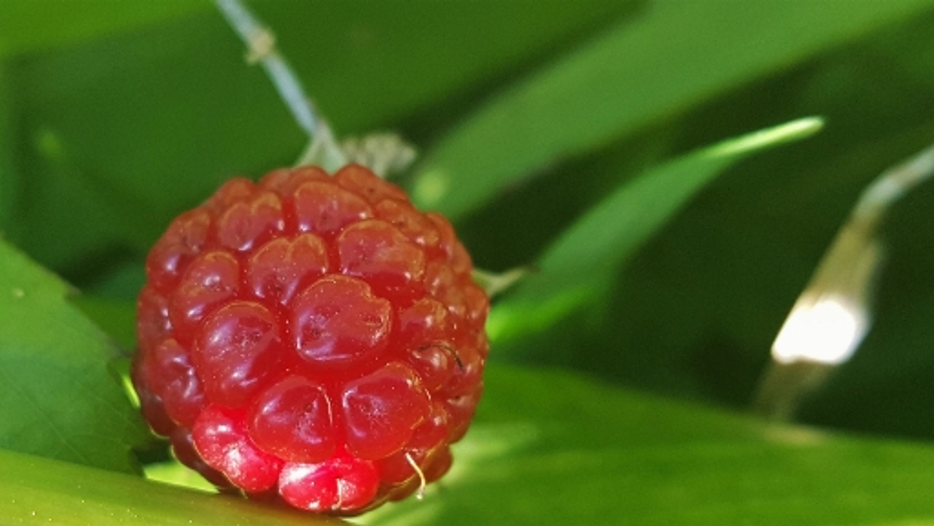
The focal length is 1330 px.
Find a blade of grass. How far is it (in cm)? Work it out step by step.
Position in the image: (621, 232)
Opposite edges: (489, 331), (818, 119)
Size in pixels = sqrt((818 - 489)**2 + (331 - 119)**2) = 391 px
Actual size ~ 2.0 cm
Depth = focal length * actual size / size in pixels = 1330 * 2.0 / 391 = 6.8 cm
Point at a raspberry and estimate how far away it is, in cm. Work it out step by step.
Position in the image: (312, 340)
Opposite edges: (145, 289), (477, 395)
Size in pixels = sqrt((477 - 145)**2 + (395 - 289)**2) = 349 px
Actual size ~ 1.4 cm
Depth = focal length * actual size / size in pixels = 1330 * 1.4 / 349 = 5.3 cm
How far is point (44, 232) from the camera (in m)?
0.083
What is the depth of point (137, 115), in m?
0.082
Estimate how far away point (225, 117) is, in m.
0.081
